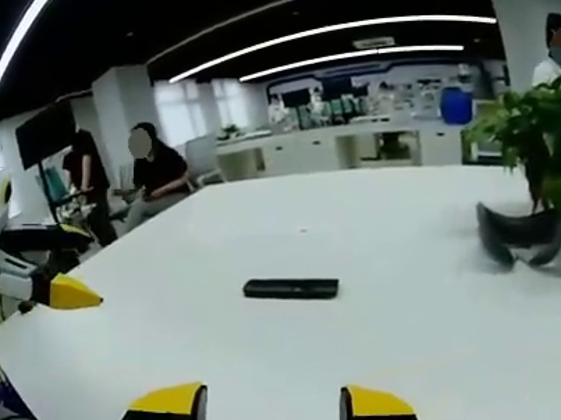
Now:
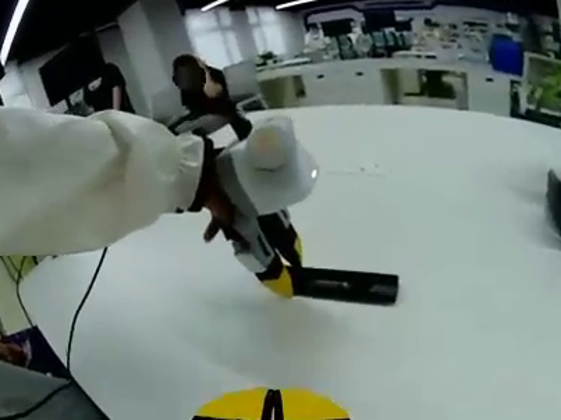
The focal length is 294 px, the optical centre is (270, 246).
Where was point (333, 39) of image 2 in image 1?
[293, 110]
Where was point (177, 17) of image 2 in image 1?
[147, 88]
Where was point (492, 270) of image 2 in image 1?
[423, 302]
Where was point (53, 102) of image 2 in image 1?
[26, 165]
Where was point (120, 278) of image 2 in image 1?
[80, 331]
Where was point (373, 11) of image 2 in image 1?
[332, 79]
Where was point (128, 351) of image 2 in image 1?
[83, 391]
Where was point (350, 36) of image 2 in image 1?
[309, 106]
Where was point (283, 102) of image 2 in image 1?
[243, 175]
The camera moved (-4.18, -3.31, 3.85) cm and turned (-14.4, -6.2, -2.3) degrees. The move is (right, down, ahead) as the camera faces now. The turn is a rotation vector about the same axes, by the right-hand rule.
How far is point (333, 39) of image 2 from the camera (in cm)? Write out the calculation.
In image 1: (293, 110)
Lens distortion: too large to triangulate
Depth ≈ 385.8 cm
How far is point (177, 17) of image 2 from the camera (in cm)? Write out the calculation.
In image 1: (147, 88)
Lens distortion: too large to triangulate
Depth ≈ 306.1 cm
